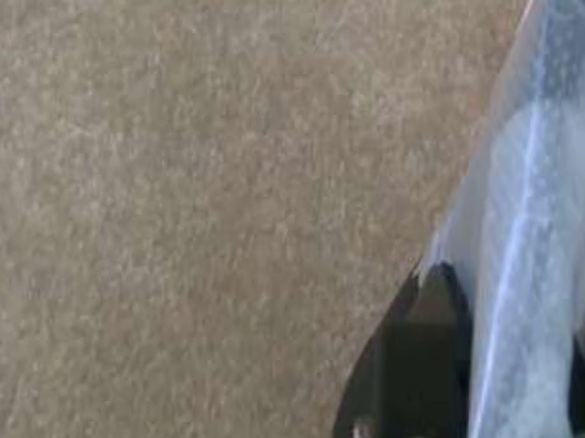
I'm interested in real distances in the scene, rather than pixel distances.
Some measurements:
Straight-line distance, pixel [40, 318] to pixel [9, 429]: 4.7 cm.
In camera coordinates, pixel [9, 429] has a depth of 33.7 cm.
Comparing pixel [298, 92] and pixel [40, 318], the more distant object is pixel [298, 92].
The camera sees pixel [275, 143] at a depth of 41.6 cm.
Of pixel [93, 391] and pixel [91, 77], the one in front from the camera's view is pixel [93, 391].
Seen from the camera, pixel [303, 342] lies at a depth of 36.4 cm.
